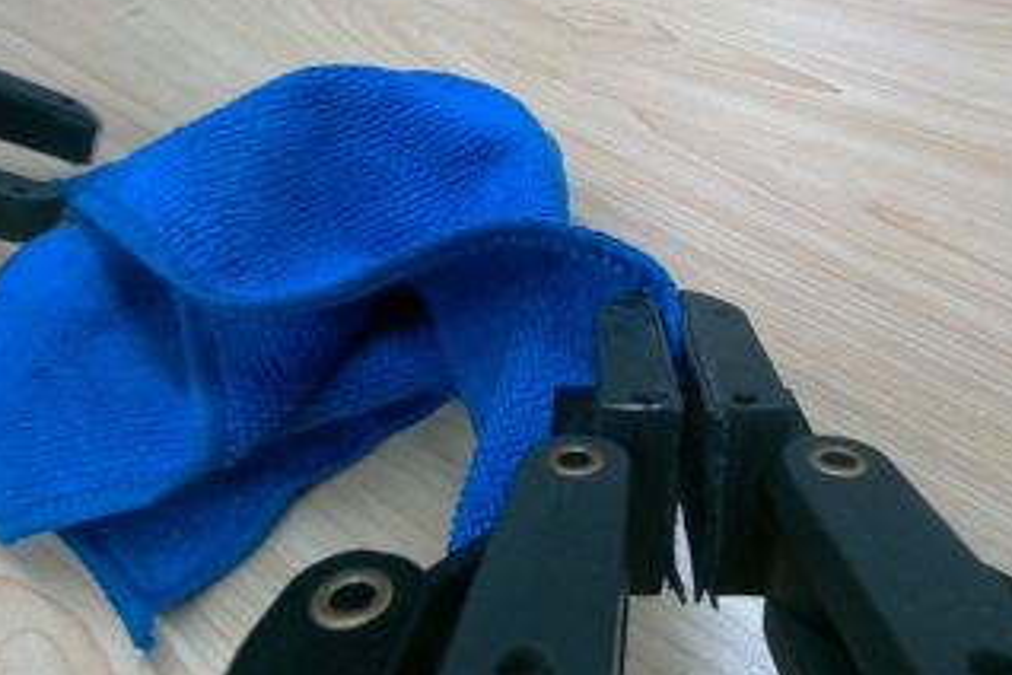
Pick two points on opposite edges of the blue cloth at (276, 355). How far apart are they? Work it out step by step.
True size ≈ 14.5 cm
Edge pixels: (79, 553), (522, 110)
Size in pixels = sqrt((522 - 79)^2 + (553 - 110)^2) = 626 px
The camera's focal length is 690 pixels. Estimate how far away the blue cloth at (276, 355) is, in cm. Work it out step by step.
Distance = focal length * true size / size in pixels = 690 * 14.5 / 626 = 16.0 cm
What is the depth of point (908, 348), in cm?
18.1
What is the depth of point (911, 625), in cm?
4.9
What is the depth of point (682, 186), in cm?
22.9
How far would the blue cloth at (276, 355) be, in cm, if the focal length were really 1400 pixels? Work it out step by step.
Distance = focal length * true size / size in pixels = 1400 * 14.5 / 626 = 32.4 cm
